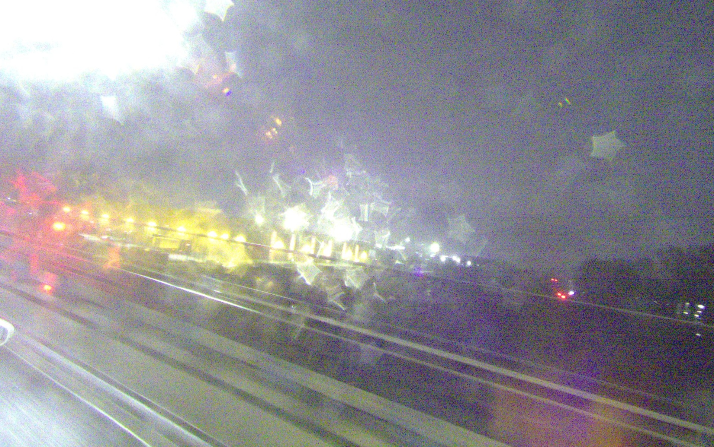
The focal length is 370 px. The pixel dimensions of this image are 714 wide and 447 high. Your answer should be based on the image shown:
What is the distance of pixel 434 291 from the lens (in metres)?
5.34

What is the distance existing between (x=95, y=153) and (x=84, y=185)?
98cm

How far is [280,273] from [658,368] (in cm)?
6194

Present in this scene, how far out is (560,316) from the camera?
15.0ft

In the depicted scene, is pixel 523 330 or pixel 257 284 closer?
pixel 257 284

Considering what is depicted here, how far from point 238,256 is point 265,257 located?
2.27ft

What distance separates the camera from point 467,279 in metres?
5.19

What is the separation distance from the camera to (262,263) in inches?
276

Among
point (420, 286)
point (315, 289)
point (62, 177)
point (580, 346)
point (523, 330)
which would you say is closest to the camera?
point (420, 286)

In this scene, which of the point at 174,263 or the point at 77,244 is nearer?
the point at 174,263

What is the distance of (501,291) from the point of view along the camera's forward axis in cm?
484

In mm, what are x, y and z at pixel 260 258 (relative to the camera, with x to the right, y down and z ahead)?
(-1883, 458, 7035)

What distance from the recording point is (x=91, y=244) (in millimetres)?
9757

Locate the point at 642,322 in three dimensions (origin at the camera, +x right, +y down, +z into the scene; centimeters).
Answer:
(319, 96, 412)

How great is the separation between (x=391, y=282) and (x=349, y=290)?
0.74 meters

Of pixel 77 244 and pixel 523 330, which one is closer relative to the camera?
pixel 77 244

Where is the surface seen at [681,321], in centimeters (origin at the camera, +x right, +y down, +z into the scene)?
(352, 92, 399)

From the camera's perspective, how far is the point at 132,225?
896cm

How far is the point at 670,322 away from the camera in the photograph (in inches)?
158

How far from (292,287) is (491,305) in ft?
11.1

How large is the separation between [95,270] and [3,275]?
335cm

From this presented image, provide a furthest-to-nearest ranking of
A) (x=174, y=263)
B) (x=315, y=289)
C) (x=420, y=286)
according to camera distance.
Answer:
(x=174, y=263) → (x=315, y=289) → (x=420, y=286)

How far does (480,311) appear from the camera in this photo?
204 inches
